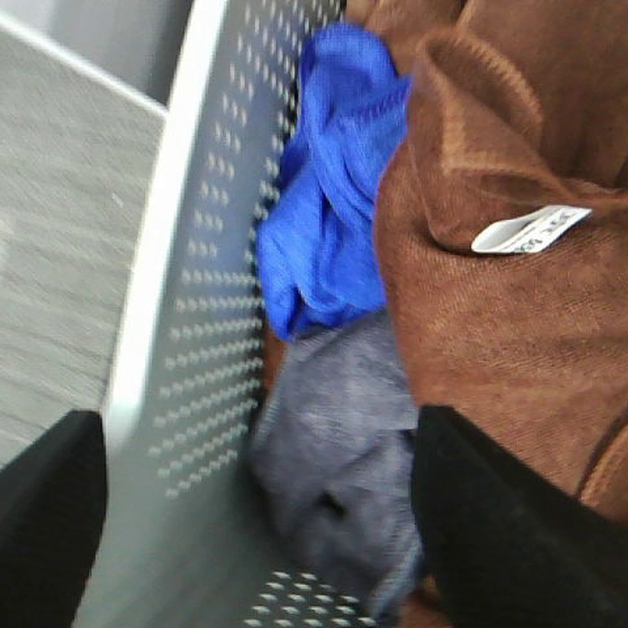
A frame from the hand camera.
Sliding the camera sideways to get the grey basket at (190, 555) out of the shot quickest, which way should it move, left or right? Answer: right
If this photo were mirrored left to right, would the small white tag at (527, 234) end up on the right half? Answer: no
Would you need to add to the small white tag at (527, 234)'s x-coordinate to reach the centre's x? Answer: no
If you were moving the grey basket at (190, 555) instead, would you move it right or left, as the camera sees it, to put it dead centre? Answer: right
